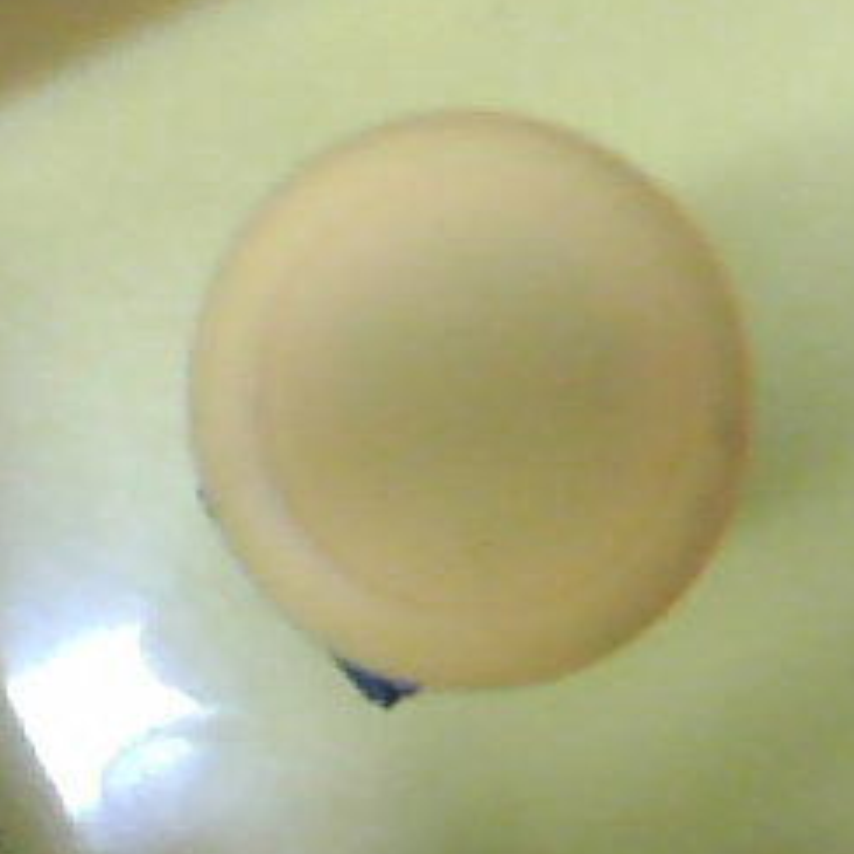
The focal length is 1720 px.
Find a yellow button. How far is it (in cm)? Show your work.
Position in the image: (470, 362)
Endpoints: (470, 113), (470, 684)
Apparent size = 684 - 113 = 571 px
Real size ~ 4.0 cm
Distance = focal length * real size / apparent size = 1720 * 4.0 / 571 = 12.0 cm
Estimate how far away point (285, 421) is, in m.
0.12
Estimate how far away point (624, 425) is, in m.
0.12
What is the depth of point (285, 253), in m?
0.12
